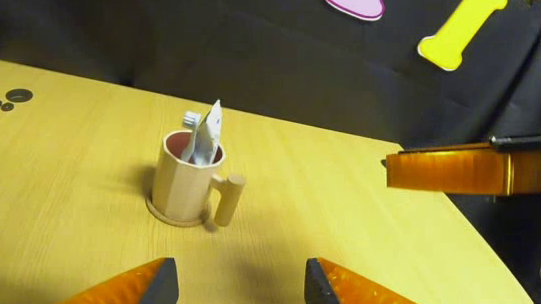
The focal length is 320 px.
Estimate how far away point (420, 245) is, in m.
0.484
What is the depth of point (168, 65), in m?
0.633
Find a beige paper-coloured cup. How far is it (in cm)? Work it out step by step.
Pixel: (184, 183)
Opposite edges: (155, 171), (241, 192)
Size in pixels = √((241 − 155)² + (192 − 171)²) = 89 px
Real size ≈ 10.6 cm
Depth = focal length × real size ÷ size in pixels = 320 × 10.6 ÷ 89 = 38.1 cm
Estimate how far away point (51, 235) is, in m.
0.286
